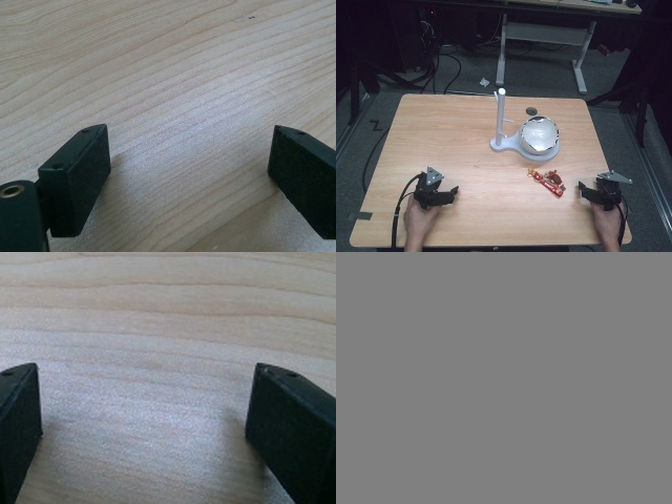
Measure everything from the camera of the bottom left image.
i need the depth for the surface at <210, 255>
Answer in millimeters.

about 147 mm

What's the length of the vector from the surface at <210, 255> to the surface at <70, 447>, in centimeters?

about 9.7 cm

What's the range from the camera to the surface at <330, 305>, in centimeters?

about 14.1 cm

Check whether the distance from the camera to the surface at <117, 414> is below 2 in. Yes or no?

no

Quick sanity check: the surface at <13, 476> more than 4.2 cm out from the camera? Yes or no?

yes

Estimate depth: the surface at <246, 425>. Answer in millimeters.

about 109 mm

